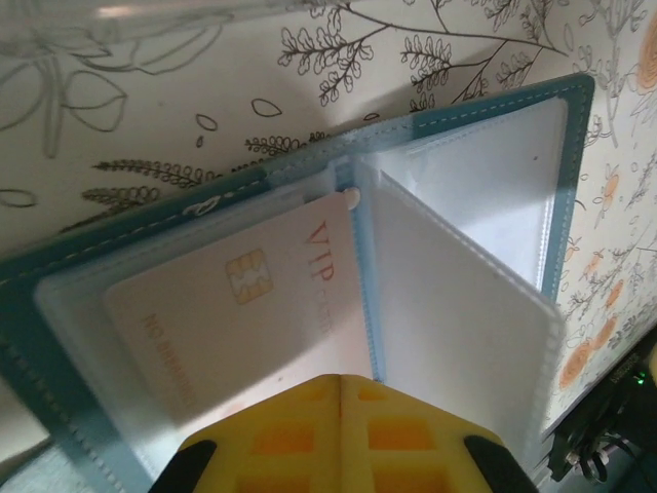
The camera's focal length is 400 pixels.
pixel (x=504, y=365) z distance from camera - 8.8 cm
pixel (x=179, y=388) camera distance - 9.0 cm
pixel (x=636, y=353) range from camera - 36.5 cm
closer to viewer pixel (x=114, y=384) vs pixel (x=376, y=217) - pixel (x=114, y=384)
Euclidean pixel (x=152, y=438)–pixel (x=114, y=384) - 1.9 cm
